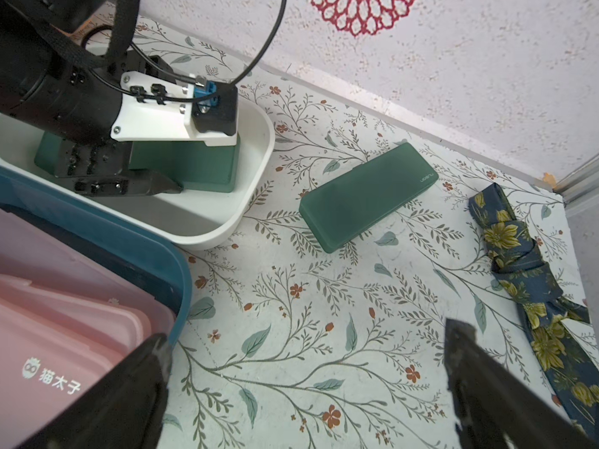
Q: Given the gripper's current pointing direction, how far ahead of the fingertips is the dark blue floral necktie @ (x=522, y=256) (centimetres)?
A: To be level with the dark blue floral necktie @ (x=522, y=256), the gripper must still advance 20.6cm.
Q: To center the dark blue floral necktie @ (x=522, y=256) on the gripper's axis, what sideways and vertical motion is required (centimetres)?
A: The alignment correction needed for the dark blue floral necktie @ (x=522, y=256) in gripper coordinates is 25.0cm to the right and 12.9cm down.
